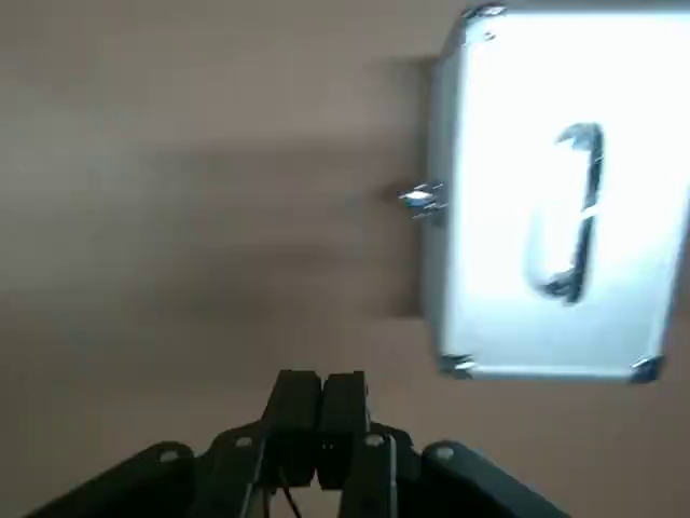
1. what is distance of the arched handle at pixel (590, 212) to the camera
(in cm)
27 cm
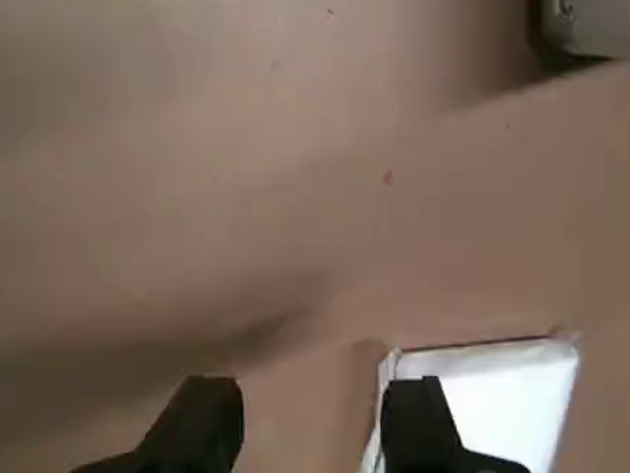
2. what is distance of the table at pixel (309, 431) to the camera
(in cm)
24 cm
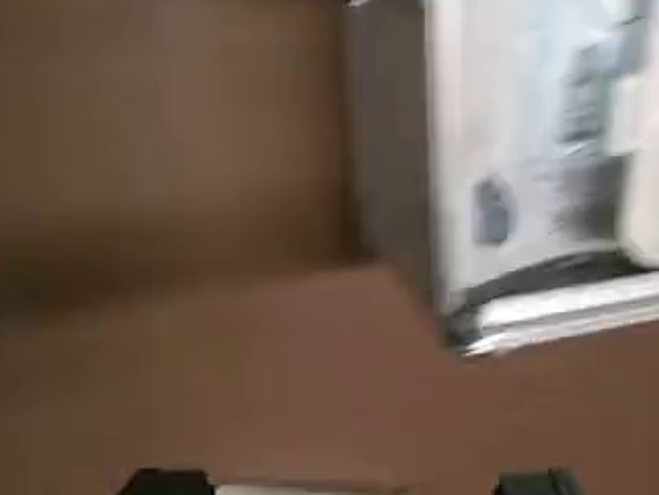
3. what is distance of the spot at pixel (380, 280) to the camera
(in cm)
37 cm
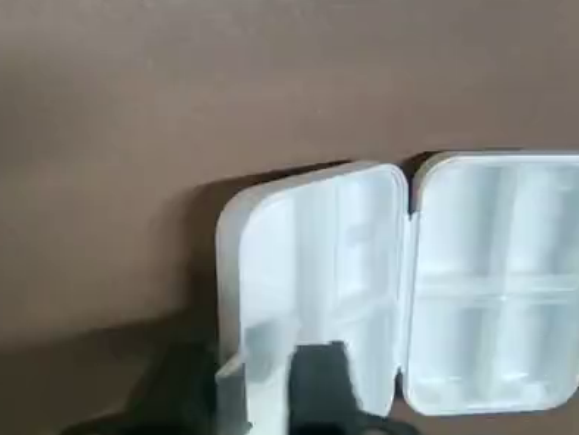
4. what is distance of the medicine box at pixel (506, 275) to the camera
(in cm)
22 cm
